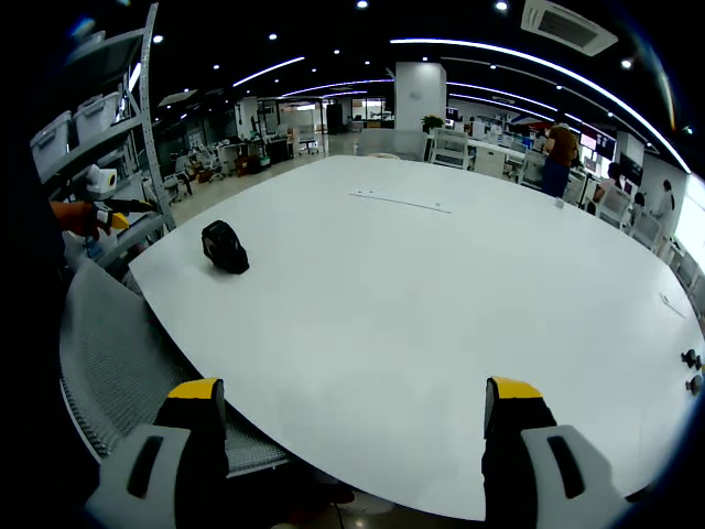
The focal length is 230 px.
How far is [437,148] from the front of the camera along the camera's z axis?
2.507 metres

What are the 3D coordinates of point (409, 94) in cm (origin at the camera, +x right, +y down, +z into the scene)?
(135.3, -452.6, 453.8)

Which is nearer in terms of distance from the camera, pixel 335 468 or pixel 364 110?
pixel 335 468

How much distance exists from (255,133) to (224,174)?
1285 mm

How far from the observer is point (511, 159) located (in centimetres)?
263.6

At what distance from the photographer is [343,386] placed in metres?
0.224

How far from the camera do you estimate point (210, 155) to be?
4.362 meters

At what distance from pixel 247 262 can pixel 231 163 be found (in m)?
5.716

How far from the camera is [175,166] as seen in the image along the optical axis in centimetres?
384.0

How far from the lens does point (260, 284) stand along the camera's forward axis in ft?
1.169

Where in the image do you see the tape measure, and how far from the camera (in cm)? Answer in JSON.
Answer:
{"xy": [225, 246], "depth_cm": 35.3}

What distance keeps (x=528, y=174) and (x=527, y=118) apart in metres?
3.392

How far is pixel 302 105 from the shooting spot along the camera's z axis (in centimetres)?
530.2

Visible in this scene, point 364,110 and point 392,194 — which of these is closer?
point 392,194

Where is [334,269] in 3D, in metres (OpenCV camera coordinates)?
(-0.035, -0.005, 0.381)

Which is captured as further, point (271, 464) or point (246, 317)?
point (246, 317)

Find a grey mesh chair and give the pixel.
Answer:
[120, 353]

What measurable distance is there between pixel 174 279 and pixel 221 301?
0.558 ft

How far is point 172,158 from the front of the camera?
12.698 ft
